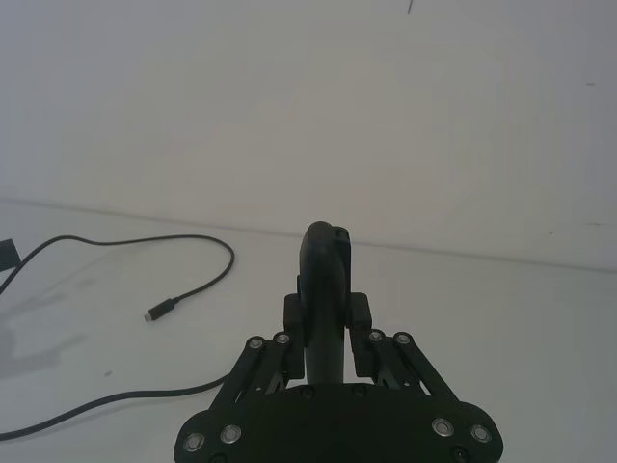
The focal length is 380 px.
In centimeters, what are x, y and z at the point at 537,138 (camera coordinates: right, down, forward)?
(27.8, -11.4, 46.0)

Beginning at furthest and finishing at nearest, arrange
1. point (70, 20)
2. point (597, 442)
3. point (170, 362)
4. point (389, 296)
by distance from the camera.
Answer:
1. point (70, 20)
2. point (389, 296)
3. point (170, 362)
4. point (597, 442)

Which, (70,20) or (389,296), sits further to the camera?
(70,20)

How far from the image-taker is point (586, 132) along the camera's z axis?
0.444 meters

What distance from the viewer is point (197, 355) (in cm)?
32.1

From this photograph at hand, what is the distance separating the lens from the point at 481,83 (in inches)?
17.48

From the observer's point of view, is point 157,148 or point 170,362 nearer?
point 170,362

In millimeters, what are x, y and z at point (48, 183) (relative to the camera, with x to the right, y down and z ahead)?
(-448, -82, 642)

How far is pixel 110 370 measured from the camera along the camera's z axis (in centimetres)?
31.4

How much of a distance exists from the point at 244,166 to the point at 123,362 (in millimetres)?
324

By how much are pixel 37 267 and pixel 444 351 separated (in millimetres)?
450

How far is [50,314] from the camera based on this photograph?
37.2cm

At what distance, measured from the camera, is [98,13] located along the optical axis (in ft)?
1.628

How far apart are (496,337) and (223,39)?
0.463 m

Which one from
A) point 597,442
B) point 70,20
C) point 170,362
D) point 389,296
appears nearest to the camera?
point 597,442

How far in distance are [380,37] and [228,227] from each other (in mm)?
335

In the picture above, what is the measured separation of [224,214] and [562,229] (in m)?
0.485

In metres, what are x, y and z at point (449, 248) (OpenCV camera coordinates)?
(0.196, 0.024, 0.532)

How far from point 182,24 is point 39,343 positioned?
0.403 metres

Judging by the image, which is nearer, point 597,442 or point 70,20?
point 597,442

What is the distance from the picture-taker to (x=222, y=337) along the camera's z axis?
0.341 metres

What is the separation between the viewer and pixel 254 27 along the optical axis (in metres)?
0.467

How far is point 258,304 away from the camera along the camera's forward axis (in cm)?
38.1
